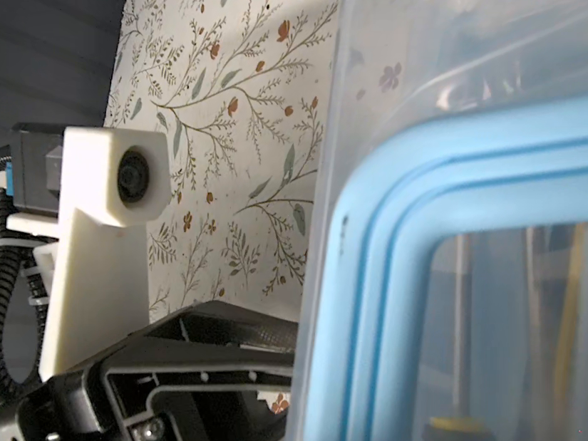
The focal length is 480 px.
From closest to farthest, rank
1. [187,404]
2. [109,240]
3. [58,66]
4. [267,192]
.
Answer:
[187,404], [109,240], [267,192], [58,66]

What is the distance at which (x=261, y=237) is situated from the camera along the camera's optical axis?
35.0 cm

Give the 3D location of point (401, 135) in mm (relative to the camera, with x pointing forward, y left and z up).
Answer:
(76, -17, 13)

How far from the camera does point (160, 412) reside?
153 mm

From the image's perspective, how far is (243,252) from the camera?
366 millimetres

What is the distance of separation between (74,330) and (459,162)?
0.511 ft

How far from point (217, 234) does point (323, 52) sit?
0.160m

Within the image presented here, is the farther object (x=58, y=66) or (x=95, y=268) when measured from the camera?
(x=58, y=66)

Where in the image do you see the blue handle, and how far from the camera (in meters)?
(517, 149), 0.068 meters

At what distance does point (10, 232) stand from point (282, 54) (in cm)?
23.7

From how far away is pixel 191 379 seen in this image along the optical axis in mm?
155

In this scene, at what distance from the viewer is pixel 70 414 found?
0.154 meters

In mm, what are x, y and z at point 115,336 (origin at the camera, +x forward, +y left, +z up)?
(193, 70, -43)

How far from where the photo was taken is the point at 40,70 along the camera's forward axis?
0.672m

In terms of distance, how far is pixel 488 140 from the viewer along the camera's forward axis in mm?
70

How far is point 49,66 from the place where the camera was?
26.69 inches

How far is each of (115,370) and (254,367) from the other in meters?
0.043

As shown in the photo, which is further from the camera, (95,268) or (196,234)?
(196,234)
